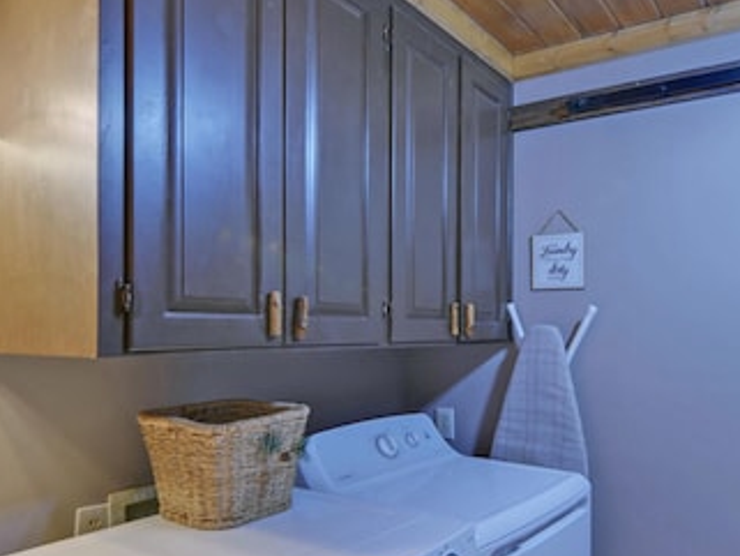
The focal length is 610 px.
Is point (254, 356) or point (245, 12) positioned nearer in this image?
point (245, 12)

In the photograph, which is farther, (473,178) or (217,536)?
(473,178)

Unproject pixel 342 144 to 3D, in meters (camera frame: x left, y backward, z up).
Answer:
(0.05, -1.54, 0.31)

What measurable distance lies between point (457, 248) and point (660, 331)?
716 millimetres

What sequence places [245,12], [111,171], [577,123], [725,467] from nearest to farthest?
[111,171] < [245,12] < [725,467] < [577,123]

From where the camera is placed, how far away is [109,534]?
1306 millimetres

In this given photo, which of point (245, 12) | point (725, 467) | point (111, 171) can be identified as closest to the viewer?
point (111, 171)

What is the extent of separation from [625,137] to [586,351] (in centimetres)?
73

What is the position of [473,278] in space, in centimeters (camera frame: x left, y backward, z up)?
(-36, -200, -1)

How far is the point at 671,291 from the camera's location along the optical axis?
6.02ft

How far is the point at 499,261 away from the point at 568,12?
826 millimetres

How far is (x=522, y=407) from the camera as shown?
2.04 m

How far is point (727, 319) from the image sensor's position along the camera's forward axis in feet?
5.65

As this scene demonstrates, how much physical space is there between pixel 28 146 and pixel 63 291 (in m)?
0.29

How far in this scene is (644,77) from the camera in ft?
6.48

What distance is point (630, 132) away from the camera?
1.98 m

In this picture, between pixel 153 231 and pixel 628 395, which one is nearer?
pixel 153 231

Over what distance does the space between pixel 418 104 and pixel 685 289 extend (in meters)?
1.00

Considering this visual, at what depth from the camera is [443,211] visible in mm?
1887

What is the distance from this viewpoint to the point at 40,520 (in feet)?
4.66

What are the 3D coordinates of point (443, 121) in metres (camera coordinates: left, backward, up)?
(-0.24, -1.90, 0.47)

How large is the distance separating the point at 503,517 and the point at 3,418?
111 centimetres

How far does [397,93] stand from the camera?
1.73 metres
